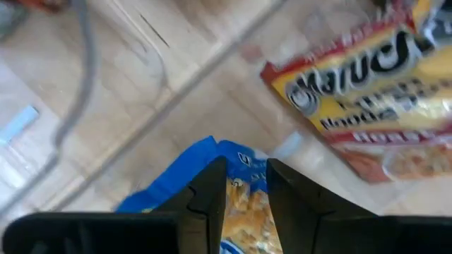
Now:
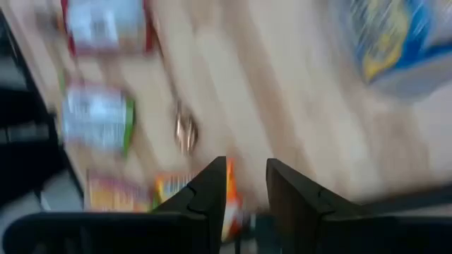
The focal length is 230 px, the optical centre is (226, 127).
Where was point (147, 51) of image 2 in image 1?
out of view
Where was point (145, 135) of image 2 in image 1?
out of view
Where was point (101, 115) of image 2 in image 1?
out of view
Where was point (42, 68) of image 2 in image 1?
out of view
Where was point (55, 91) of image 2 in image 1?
out of view
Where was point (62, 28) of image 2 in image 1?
out of view
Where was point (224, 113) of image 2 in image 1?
out of view
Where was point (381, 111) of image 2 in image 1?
out of view
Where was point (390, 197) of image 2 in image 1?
out of view
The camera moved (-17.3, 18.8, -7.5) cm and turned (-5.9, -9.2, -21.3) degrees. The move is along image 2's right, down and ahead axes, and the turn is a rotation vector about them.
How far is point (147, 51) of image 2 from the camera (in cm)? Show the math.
Same point in image 1: out of view, so can't triangulate
Depth ≈ 33.5 cm
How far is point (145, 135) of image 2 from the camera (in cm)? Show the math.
Same point in image 1: out of view, so can't triangulate
Depth ≈ 37.6 cm
